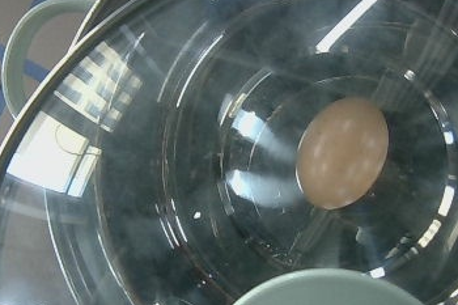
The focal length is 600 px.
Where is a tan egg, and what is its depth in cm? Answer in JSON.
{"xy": [343, 148], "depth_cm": 30.6}
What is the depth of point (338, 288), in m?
0.15
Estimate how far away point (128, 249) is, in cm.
24.4
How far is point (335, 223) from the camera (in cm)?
31.1
